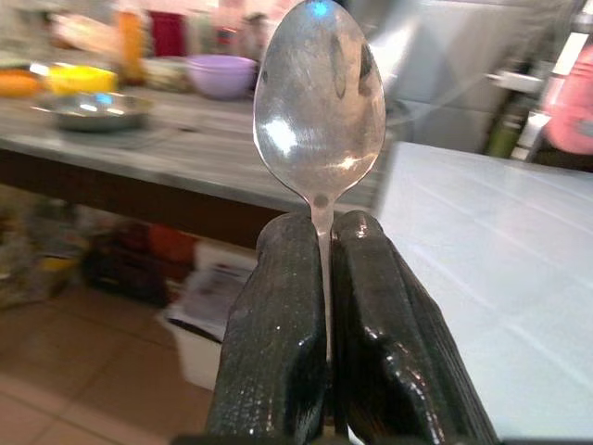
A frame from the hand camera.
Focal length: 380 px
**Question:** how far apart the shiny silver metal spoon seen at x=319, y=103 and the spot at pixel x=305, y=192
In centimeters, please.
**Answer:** 2.7 centimeters

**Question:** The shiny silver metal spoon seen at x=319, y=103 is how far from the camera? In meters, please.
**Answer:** 0.113 meters

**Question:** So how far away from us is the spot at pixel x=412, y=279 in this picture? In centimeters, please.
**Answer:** 7.0 centimeters

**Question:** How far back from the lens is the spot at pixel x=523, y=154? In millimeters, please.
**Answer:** 636 millimeters

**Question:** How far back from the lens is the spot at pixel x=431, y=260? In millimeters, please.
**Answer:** 313 millimeters

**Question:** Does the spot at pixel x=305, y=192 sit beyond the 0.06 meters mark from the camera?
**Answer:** yes

